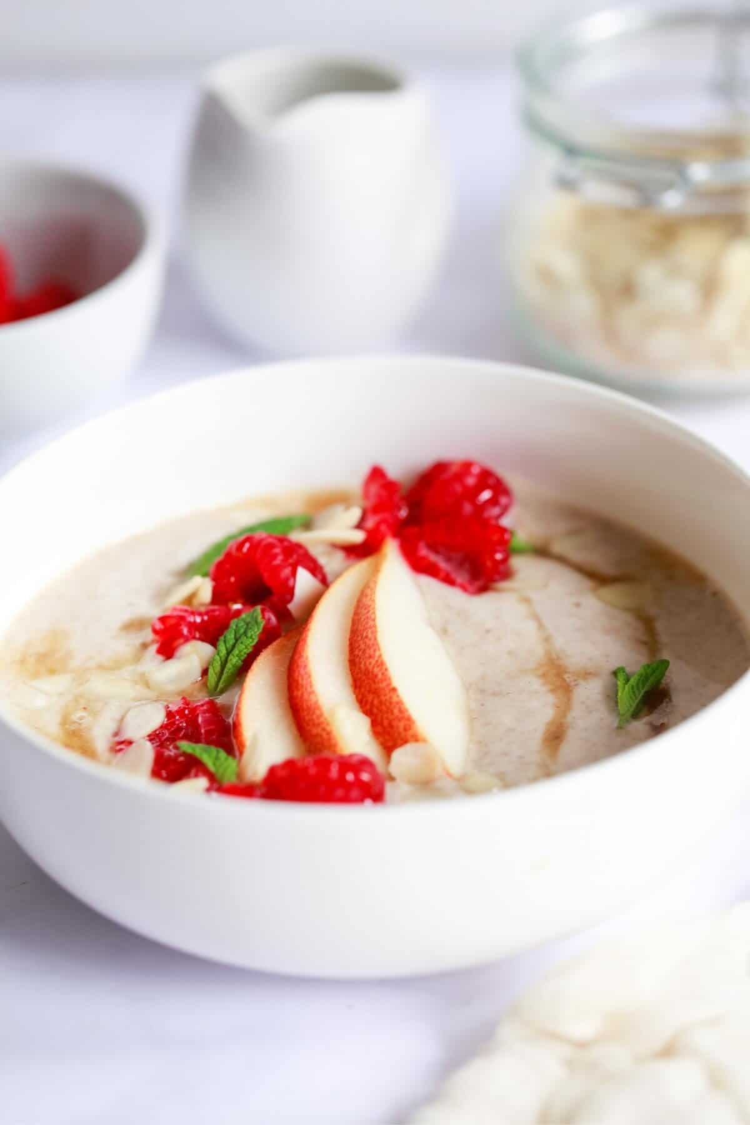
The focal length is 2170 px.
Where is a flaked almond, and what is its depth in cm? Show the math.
Location: (330, 537)
Edges: (289, 537), (364, 537)
Span in pixels = 364 - 289 = 75 px
Actual span ≈ 1.6 cm
Distance = focal length · actual span / span in pixels = 2170 · 1.6 / 75 = 46.3 cm
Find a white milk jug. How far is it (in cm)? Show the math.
Location: (313, 202)
Edges: (299, 50), (326, 350)
Span in pixels = √((326 - 299)² + (350 - 50)²) = 301 px
Actual span ≈ 8.0 cm
Distance = focal length · actual span / span in pixels = 2170 · 8.0 / 301 = 57.7 cm
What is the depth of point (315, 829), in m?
0.363
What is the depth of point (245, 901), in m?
0.373
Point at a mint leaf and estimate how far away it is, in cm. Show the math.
Location: (250, 530)
Edges: (188, 567), (308, 515)
Span in pixels = √((308 - 188)² + (567 - 515)²) = 131 px
Actual span ≈ 2.9 cm
Distance = focal length · actual span / span in pixels = 2170 · 2.9 / 131 = 48.0 cm
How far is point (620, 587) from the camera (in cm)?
46.5
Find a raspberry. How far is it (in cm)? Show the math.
Location: (208, 627)
Edges: (150, 629), (278, 624)
Span in pixels = √((278 - 150)² + (629 - 624)²) = 128 px
Actual span ≈ 2.6 cm
Distance = focal length · actual span / span in pixels = 2170 · 2.6 / 128 = 44.1 cm
